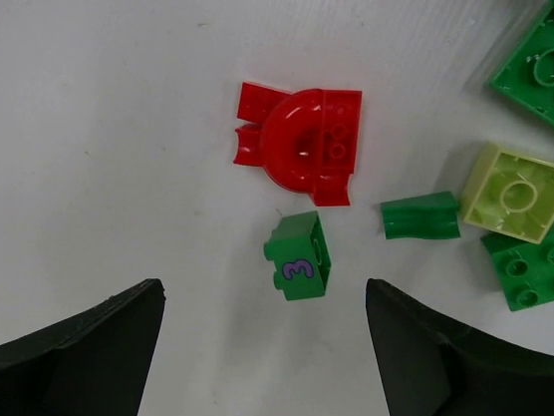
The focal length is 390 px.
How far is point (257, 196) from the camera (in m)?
0.20
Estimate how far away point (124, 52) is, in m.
0.18
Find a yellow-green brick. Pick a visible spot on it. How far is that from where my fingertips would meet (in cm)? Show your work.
Where the fingertips would meet: pixel (261, 287), depth ~ 14.9 cm
Yellow-green brick: pixel (514, 197), depth ~ 15.4 cm
Ahead = object depth - fingertip depth = 15.4 - 14.9 = 0.5 cm
Right of the fingertips ~ 10.1 cm
Down from the fingertips ~ -3.5 cm
Straight-line distance = sqrt(ahead**2 + right**2 + down**2) = sqrt(0.5**2 + 10.1**2 + (-3.5)**2) = 10.7 cm
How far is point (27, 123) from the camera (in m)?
0.21
